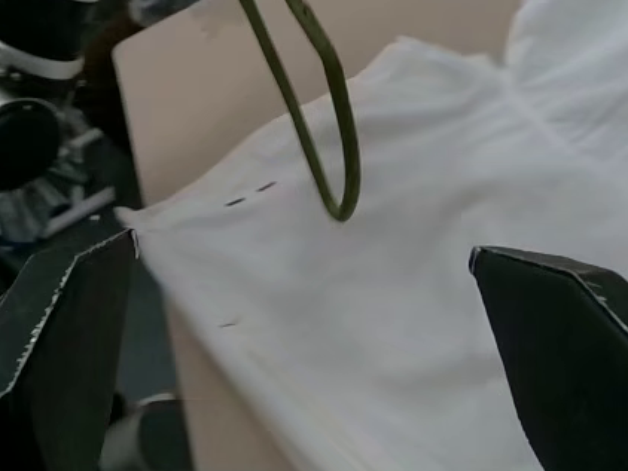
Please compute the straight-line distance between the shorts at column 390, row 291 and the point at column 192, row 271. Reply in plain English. Somewhere around 13.3 cm.
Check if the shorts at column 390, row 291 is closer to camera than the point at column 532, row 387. No.
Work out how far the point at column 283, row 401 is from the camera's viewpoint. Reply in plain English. Maybe 29.4 cm.
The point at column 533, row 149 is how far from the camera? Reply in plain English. 34.5 cm or so.
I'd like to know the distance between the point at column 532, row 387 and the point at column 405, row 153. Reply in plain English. Estimated: 30.1 cm.
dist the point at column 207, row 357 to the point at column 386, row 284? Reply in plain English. Around 10.8 cm, point to point.
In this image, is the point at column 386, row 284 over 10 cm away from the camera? Yes.
